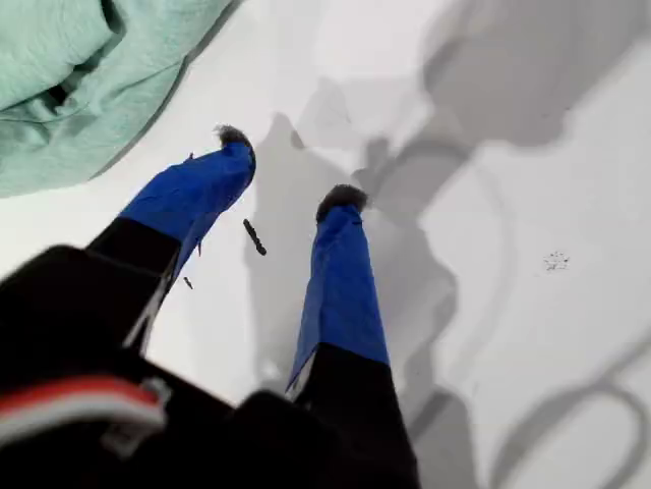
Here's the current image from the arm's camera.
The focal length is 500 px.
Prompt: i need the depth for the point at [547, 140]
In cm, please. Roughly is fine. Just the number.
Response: 16

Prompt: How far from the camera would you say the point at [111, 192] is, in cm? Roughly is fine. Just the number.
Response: 24

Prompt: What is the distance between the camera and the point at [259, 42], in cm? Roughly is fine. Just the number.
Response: 19

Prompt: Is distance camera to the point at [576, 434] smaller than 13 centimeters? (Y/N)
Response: N

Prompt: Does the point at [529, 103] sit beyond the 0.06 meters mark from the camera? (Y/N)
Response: Y

